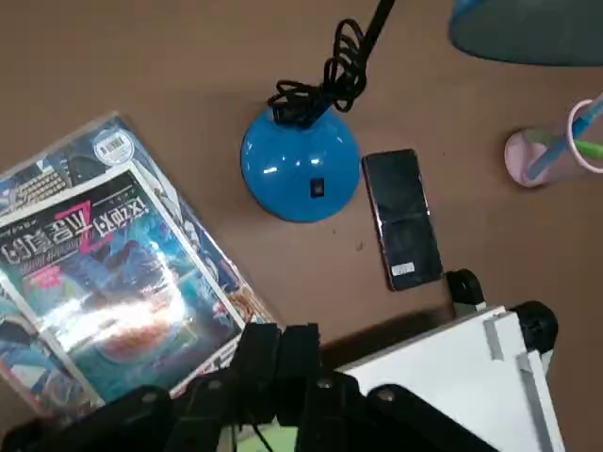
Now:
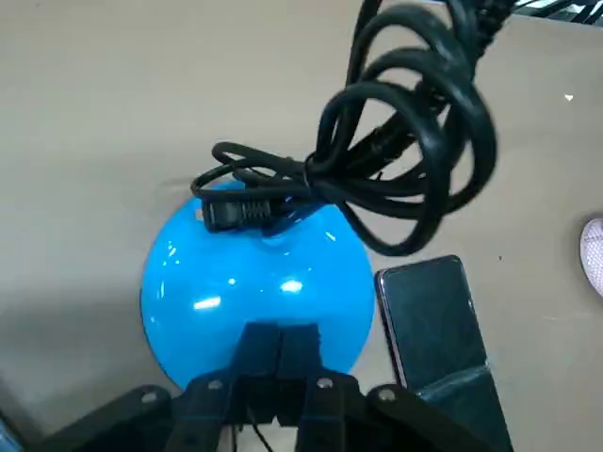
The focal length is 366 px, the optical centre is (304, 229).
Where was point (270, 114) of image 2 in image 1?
[303, 65]
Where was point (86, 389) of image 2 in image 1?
[220, 201]
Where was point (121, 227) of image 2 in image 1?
[229, 127]
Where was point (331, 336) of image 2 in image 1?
[336, 186]
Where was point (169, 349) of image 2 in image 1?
[256, 185]
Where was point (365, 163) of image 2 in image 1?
[342, 85]
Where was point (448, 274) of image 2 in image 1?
[407, 159]
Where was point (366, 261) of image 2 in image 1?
[357, 148]
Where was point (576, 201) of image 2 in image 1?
[506, 120]
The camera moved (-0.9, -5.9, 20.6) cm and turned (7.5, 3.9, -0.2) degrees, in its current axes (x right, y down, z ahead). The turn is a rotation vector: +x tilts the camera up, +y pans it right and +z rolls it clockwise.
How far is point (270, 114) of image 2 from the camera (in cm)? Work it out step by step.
In image 1: (303, 65)
Lens distortion: small
Corrected for the turn = (303, 65) rotated by (-7.5, -3.9, 0.2) degrees = (279, 119)
Shift in x = 279 − 270 = 9 px, too small to triangulate
Depth ≈ 24.8 cm
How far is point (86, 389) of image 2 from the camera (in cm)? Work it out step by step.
In image 1: (220, 201)
Lens distortion: small
Corrected for the turn = (220, 201) rotated by (-7.5, -3.9, 0.2) degrees = (193, 249)
Shift in y = 249 − 389 = -140 px
Pixels from centre = 249 − 229 = 20 px
Depth = (focal length × move down − pixels from centre × move ahead) ÷ shift = (366 × (-5.9) − 20 × 20.6) ÷ (-140) = (-2159.4 − 412) ÷ (-140) = -2571.4 ÷ (-140) = 18.4 cm
